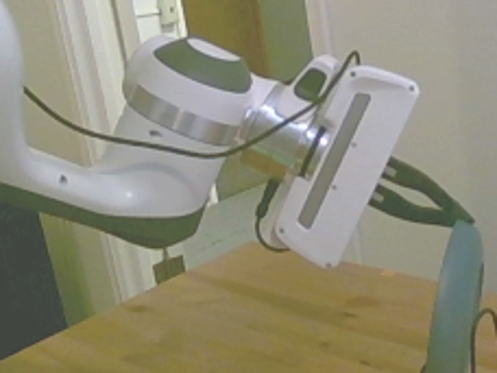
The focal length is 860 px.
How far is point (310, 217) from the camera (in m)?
0.82
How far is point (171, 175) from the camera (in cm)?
70.6
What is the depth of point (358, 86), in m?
0.80
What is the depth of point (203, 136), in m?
0.71
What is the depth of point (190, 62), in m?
0.70
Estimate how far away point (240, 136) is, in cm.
78.7
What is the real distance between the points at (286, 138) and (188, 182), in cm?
10.9
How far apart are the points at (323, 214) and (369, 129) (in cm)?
9.3
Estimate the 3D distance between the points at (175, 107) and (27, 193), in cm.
13.2
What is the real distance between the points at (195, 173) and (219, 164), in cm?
2.7
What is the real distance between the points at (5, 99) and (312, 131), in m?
0.30
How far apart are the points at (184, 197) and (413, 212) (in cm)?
22.1
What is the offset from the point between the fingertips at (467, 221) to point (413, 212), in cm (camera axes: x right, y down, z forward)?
-5.3, -0.9, -0.8
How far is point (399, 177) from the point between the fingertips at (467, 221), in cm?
7.9
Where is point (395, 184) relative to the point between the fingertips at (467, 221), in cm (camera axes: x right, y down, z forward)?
-7.0, -3.6, -1.1
